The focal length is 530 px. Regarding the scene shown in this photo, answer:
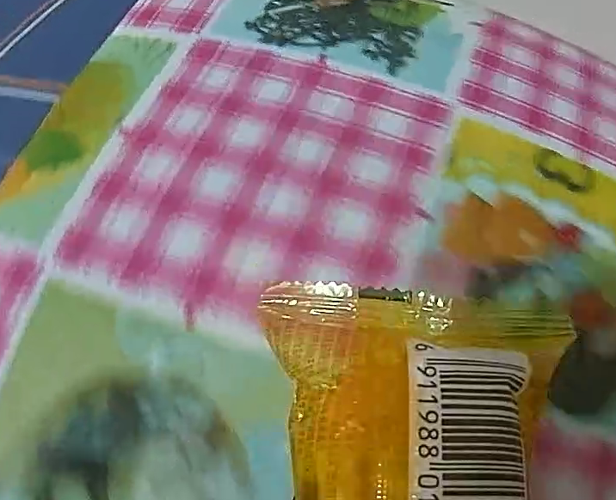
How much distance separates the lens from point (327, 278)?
168 millimetres

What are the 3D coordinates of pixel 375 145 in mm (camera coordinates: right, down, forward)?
(24, -40, 197)

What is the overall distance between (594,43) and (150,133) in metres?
0.232

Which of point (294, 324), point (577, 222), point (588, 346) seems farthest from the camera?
point (577, 222)

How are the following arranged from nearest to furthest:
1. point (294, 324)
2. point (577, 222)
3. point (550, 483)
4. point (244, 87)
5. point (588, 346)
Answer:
point (294, 324) → point (550, 483) → point (588, 346) → point (577, 222) → point (244, 87)

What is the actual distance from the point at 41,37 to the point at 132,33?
63 millimetres

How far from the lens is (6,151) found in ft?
0.643

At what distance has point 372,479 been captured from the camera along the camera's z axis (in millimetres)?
84

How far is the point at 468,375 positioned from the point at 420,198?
10.5 centimetres

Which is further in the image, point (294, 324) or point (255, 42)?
point (255, 42)

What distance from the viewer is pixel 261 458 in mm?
140

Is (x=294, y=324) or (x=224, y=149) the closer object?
(x=294, y=324)

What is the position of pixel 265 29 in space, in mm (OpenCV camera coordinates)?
(-23, -102, 229)

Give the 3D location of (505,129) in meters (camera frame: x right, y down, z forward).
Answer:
(0.079, -0.053, 0.207)

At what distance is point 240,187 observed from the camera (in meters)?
0.185

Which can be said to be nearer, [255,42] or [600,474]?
[600,474]

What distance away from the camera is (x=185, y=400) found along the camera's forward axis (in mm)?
147

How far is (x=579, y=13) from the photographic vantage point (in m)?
0.242

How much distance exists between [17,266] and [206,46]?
0.121m

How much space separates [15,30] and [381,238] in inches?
9.56

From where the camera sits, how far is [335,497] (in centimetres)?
8.5

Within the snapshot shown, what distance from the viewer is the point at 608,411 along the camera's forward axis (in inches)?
5.86

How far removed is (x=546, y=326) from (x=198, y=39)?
194mm
